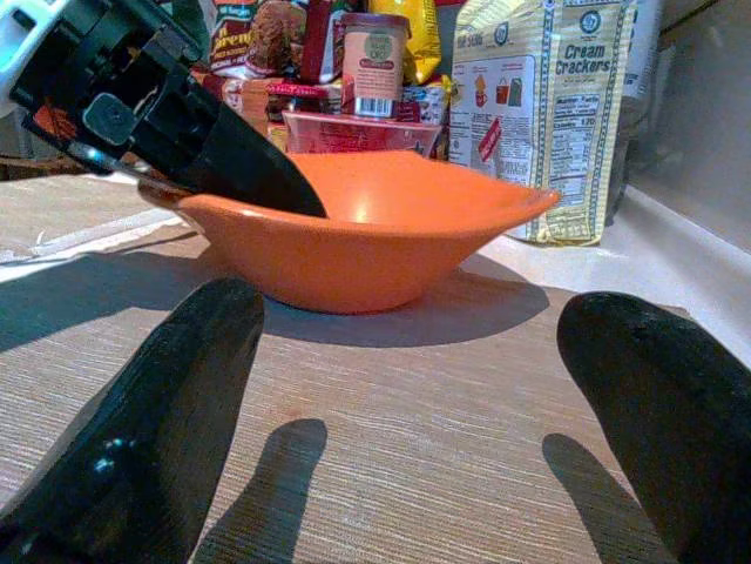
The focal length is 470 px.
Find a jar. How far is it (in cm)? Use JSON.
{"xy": [377, 38], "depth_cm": 36.4}
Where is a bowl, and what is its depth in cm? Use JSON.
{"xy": [371, 232], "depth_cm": 15.0}
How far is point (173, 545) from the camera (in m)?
0.064
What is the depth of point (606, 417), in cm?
8.8
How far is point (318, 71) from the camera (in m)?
0.480
